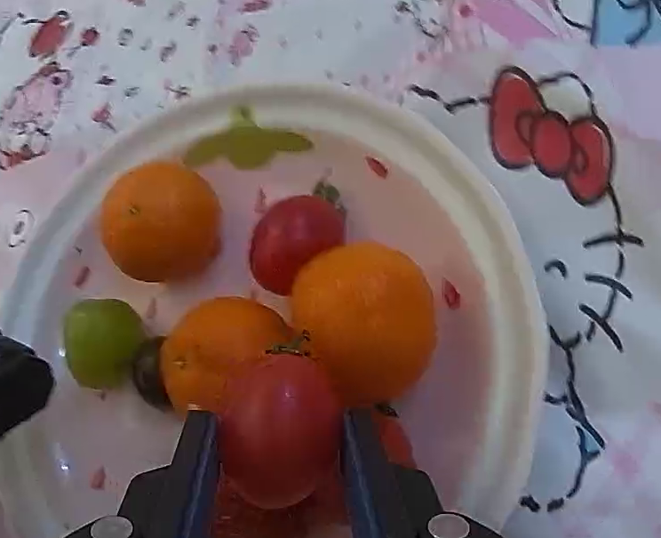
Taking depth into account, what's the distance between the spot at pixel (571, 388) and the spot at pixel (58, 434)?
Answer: About 18.1 cm.
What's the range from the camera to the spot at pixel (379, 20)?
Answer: About 19.1 cm.
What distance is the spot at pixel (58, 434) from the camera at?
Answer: About 18.6 cm.
